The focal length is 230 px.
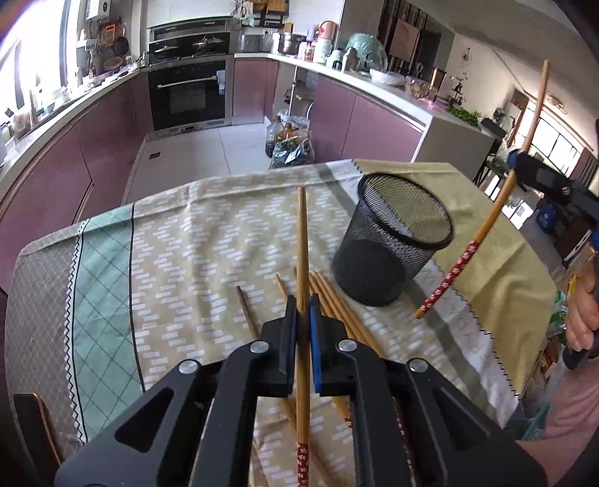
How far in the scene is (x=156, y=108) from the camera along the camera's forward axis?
1.607 m

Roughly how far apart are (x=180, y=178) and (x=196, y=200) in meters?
1.469

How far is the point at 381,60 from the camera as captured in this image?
120.0cm

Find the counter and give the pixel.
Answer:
(132, 80)

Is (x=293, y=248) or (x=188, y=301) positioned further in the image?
(x=293, y=248)

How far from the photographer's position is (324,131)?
122.1 cm

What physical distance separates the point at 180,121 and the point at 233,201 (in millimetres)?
2258

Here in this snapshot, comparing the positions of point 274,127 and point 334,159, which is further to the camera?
point 274,127

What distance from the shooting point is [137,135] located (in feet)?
5.087

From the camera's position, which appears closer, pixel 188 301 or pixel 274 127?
pixel 188 301

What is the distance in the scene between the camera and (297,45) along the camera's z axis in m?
1.439

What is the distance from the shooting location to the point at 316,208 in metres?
0.294

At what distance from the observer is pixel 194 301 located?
0.618 ft

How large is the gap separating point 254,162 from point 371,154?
3.488 feet

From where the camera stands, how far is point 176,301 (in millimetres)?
185

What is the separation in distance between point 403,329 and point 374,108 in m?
0.895

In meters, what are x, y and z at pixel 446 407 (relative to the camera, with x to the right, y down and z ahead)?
(0.046, 0.052, 0.047)

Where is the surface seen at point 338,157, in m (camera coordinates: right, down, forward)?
(0.199, -0.454, 1.174)
